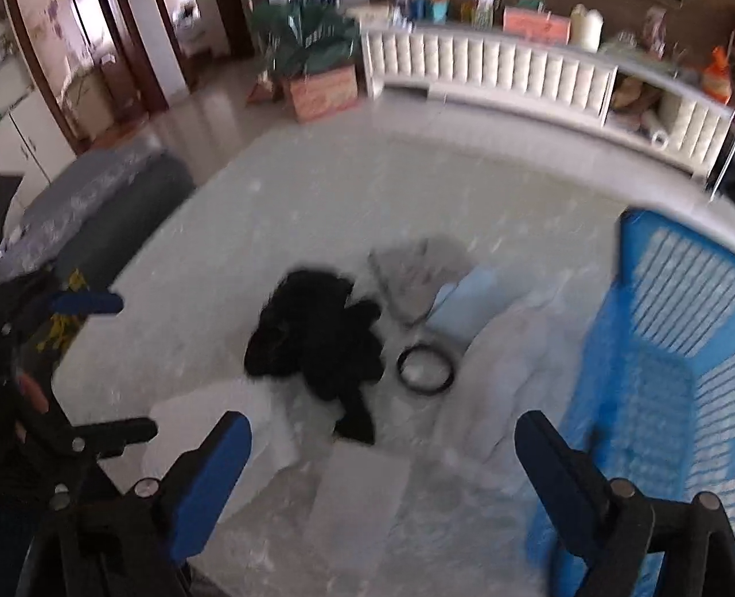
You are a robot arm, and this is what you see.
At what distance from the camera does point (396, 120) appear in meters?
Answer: 1.245
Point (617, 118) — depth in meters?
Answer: 1.021
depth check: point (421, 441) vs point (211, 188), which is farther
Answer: point (211, 188)
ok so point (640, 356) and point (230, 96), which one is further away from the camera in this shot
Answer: point (230, 96)
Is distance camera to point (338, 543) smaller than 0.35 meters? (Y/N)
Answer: Y
